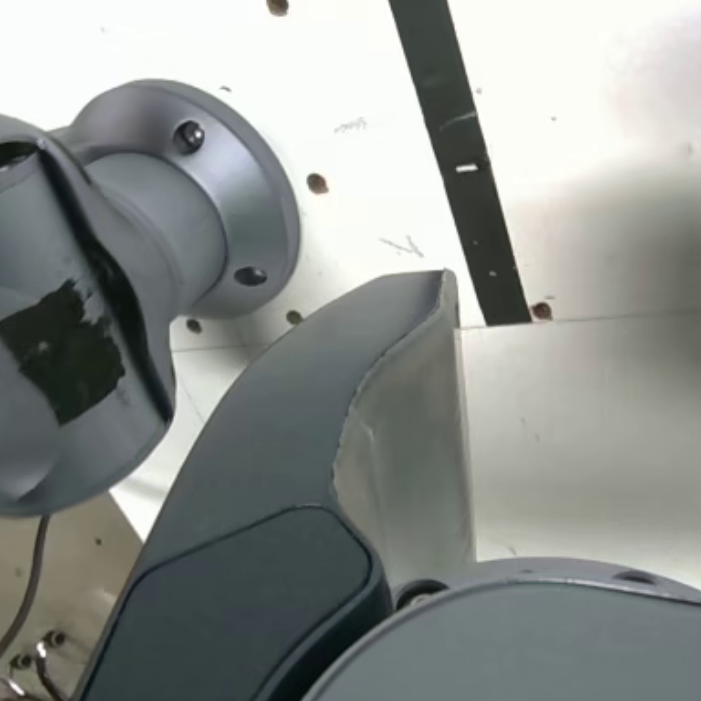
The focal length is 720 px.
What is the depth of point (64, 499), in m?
0.23
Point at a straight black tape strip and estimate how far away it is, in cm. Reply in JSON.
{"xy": [455, 125], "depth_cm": 25.5}
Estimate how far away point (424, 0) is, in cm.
23.4
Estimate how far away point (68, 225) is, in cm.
21.3
